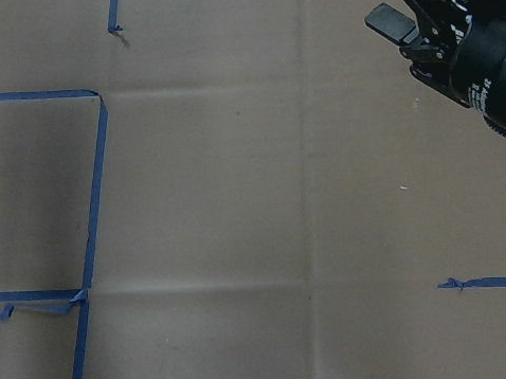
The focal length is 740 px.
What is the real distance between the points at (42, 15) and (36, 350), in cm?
41.2
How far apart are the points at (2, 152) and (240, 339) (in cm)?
35.6
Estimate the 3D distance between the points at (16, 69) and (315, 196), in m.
0.403
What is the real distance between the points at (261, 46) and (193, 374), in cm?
38.3
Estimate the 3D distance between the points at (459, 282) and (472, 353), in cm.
7.1
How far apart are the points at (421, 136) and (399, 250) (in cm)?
13.4
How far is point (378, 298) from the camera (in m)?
0.776
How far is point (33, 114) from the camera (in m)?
0.891
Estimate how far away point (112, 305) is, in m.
0.790
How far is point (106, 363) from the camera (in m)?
0.766
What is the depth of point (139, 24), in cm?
93.5
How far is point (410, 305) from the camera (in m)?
0.773
